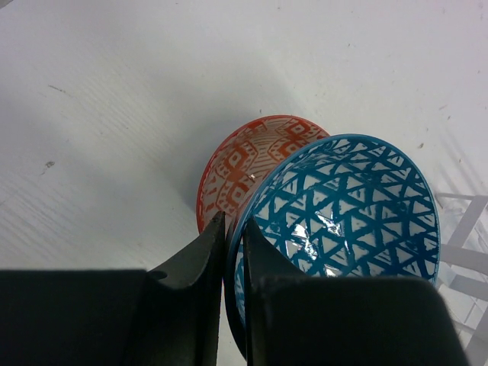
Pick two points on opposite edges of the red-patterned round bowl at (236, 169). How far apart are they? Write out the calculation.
Real span ~ 8.6 cm
Opposite edges: (196, 209), (299, 117)
Span in pixels = sqrt((299 - 196)**2 + (209 - 117)**2) = 138 px
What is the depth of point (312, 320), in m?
0.031
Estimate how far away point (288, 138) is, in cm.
17.6
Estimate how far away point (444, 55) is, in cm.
32.8
